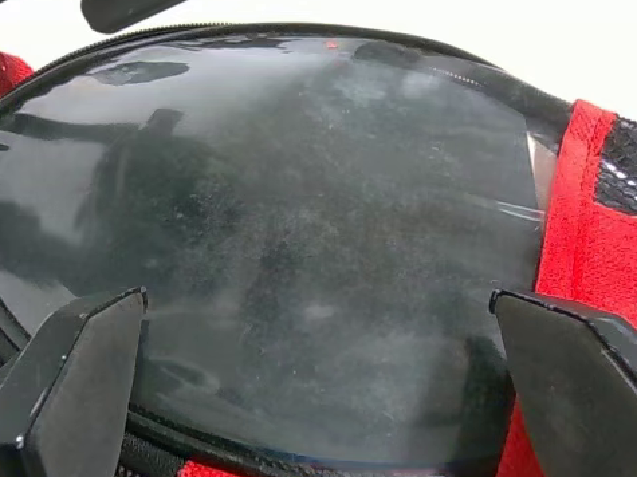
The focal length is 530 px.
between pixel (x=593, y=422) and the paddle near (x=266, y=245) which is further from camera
The paddle near (x=266, y=245)
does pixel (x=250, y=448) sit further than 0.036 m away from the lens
Yes
